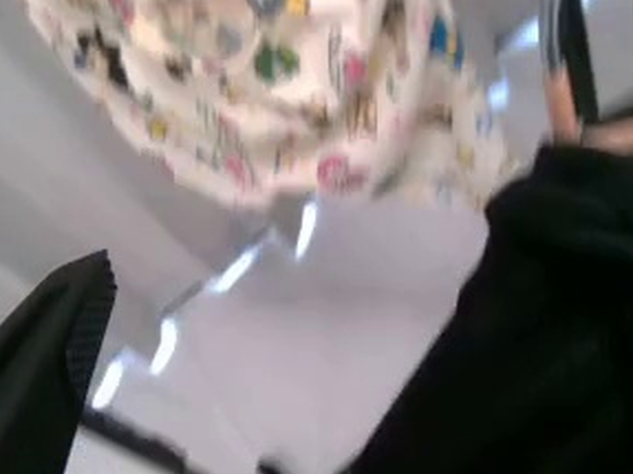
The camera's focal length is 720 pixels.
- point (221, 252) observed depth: 68.0 inches
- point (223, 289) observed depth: 66.6 inches
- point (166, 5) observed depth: 24.6 inches
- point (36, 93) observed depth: 50.6 inches
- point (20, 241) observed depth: 56.0 inches
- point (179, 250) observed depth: 65.3 inches
